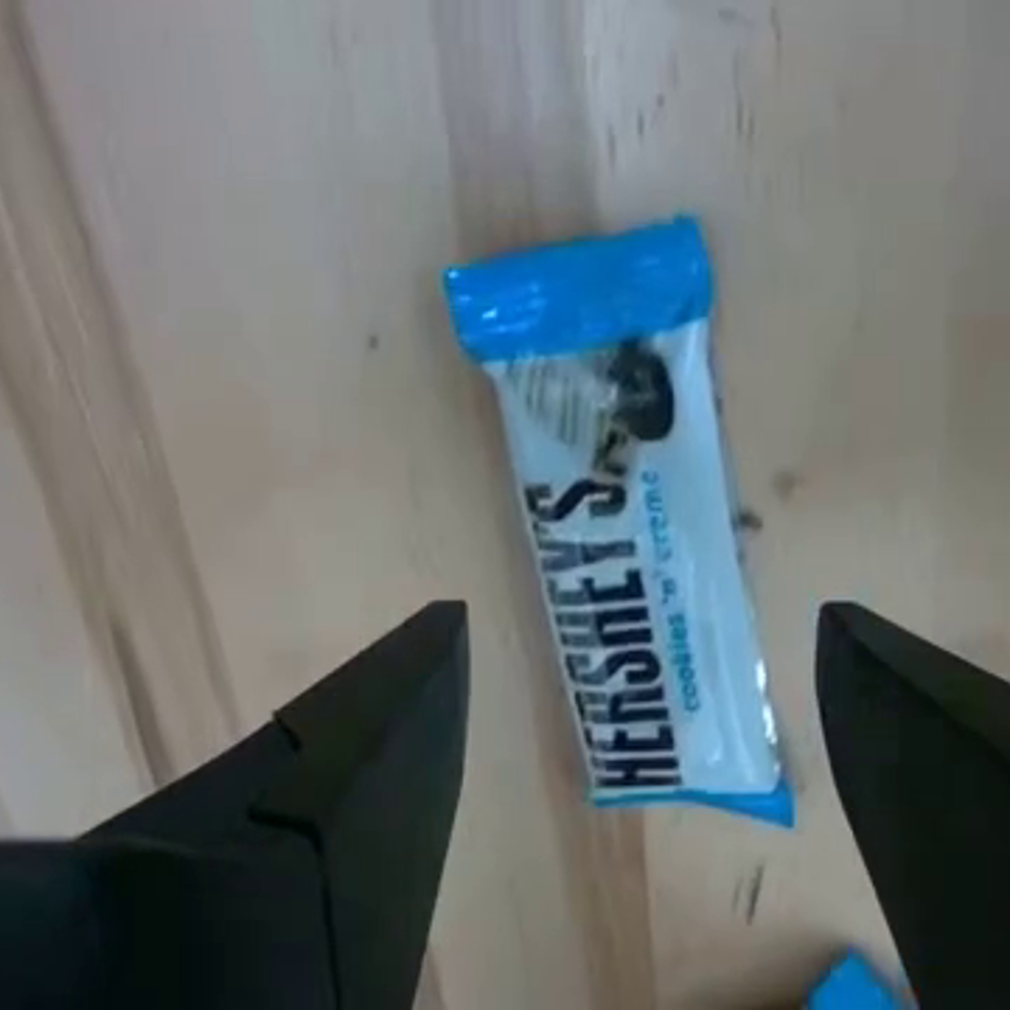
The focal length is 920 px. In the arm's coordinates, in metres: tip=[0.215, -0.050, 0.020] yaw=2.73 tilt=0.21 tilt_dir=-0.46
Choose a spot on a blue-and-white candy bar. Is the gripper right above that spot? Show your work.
Blue-and-white candy bar: at (627, 632)
Spot straight below the gripper: (684, 586)
Gap right in the picture: about -0.008 m
Gap up in the picture: about -0.009 m
Picture right, in the arm's axes = (cos(yaw), sin(yaw)) = (cos(2.73), sin(2.73)) = (-0.916, 0.400)
Picture up, in the arm's axes = (-sin(yaw), cos(yaw)) = (-0.400, -0.916)
Move = gap right * picture right + gap up * picture up = -0.008 * (-0.916, 0.400) + (-0.009) * (-0.400, -0.916) = (0.011, 0.005) m
Target = tip + move = (0.215, -0.050) + (0.011, 0.005) = (0.226, -0.045) m
Distance to move = sqrt(0.011^2 + 0.005^2) = 0.012 m
Lined up (within 0.02 m)? 0.012 < 0.02, so yes
